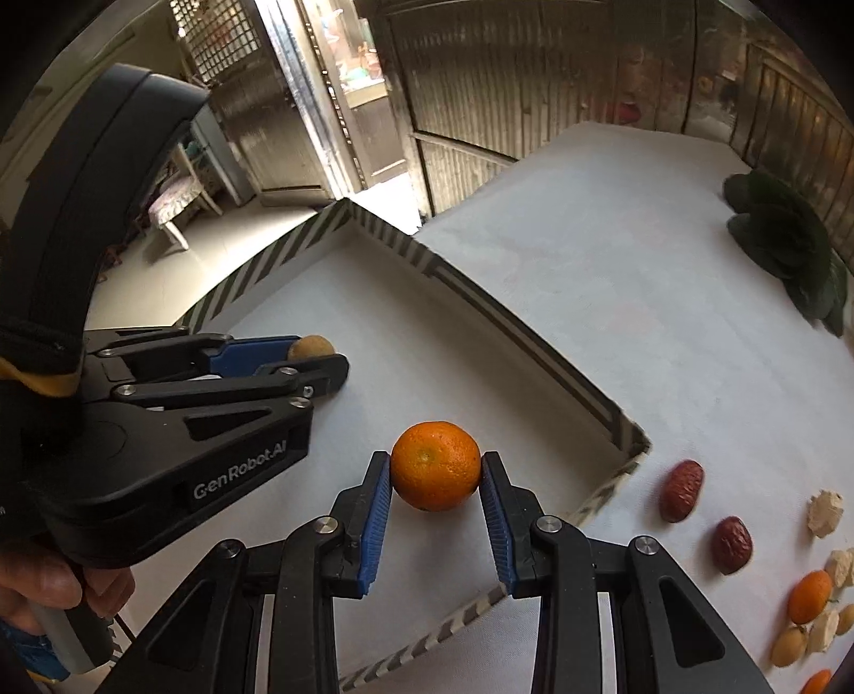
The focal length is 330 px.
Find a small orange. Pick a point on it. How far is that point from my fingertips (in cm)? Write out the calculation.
Where the fingertips would meet: at (432, 469), depth: about 12.9 cm
Small orange: at (434, 456), depth: about 10.8 cm
Forward = object depth - fingertip depth = 10.8 - 12.9 = -2.1 cm
Right of the fingertips: about 0.0 cm
Down from the fingertips: about -1.1 cm
Straight-line distance = sqrt(forward^2 + right^2 + down^2) = sqrt((-2.1)^2 + 0.0^2 + (-1.1)^2) = 2.4 cm
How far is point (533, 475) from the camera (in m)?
0.129
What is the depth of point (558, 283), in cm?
17.5
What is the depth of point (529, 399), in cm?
14.2
